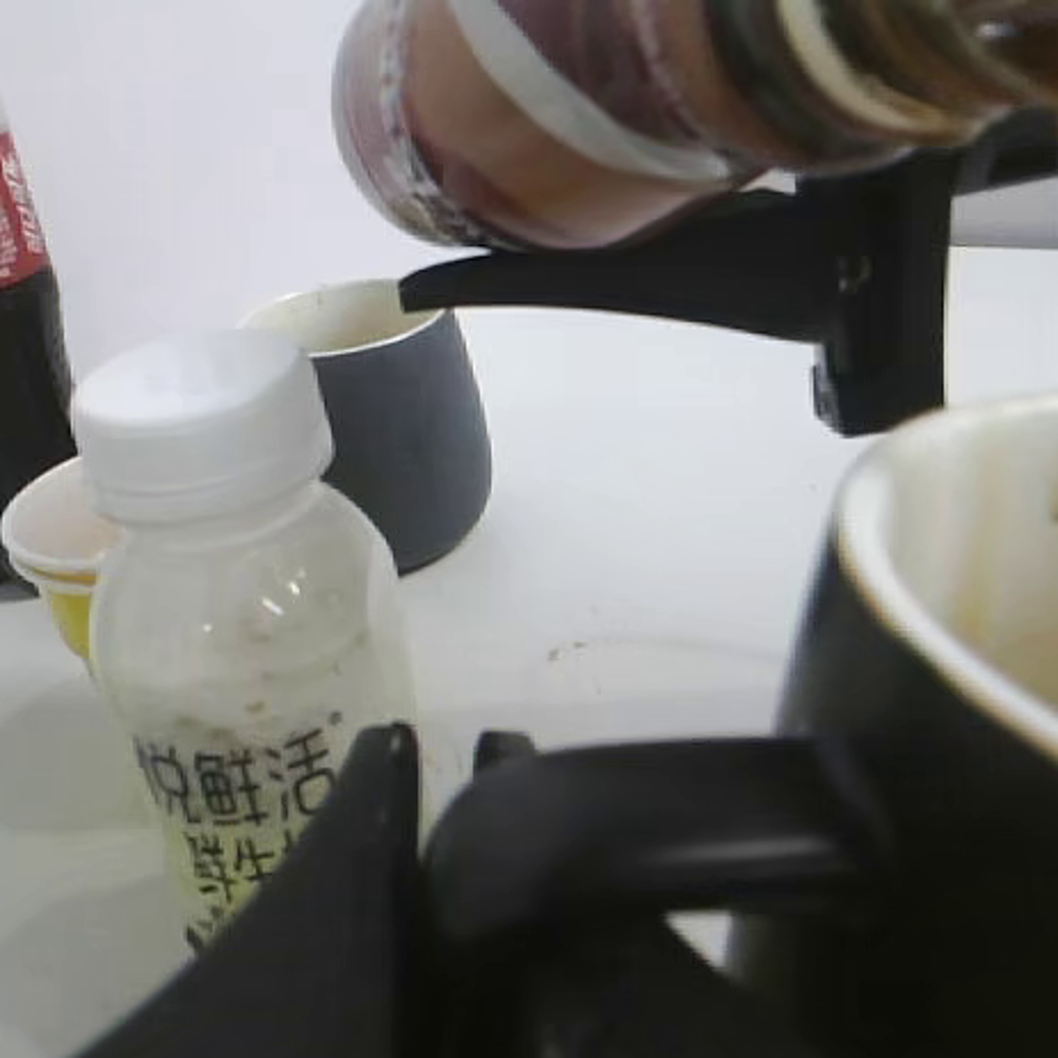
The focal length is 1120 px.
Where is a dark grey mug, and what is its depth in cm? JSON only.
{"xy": [398, 421], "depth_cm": 37.8}
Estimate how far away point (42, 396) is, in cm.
41.5
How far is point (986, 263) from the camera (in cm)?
61.6
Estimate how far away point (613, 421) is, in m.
0.49
